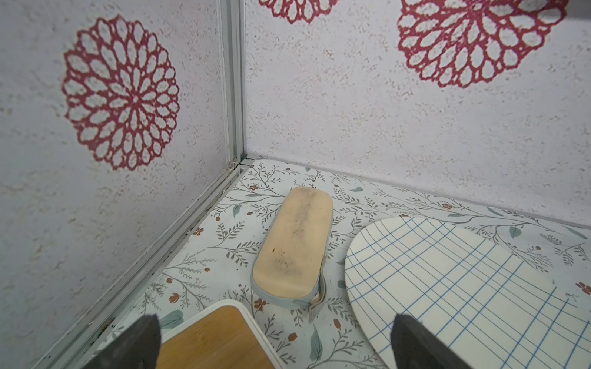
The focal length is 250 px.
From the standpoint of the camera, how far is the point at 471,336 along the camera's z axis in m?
0.268

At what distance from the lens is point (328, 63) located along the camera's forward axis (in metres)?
0.464

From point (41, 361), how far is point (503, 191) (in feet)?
2.371

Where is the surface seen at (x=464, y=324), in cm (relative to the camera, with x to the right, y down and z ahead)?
(17.8, 13.9, 27.8)

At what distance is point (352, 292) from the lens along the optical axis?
11.25 inches

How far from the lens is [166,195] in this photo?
396mm

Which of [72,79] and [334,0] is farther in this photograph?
[334,0]

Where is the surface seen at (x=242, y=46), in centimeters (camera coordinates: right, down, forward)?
(-10.6, -25.1, 47.8)

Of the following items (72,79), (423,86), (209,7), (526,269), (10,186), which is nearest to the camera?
(10,186)

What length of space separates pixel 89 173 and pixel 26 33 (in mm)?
130

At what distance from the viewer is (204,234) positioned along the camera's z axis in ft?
1.139

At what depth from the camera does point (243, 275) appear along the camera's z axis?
0.983 feet

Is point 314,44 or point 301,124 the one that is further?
point 301,124

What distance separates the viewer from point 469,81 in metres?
0.427

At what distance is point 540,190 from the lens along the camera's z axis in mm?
482

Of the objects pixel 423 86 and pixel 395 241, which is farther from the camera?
pixel 423 86

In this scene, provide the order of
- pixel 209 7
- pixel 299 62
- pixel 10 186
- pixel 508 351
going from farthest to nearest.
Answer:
1. pixel 299 62
2. pixel 209 7
3. pixel 508 351
4. pixel 10 186

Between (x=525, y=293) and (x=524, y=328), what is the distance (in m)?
0.053

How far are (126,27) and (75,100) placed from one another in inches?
3.99

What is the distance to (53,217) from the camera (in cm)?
23.3

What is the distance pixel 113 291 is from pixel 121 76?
0.259m

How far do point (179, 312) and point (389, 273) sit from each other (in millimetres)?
251

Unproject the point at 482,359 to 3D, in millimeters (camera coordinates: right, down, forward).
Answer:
(177, 157, 251)
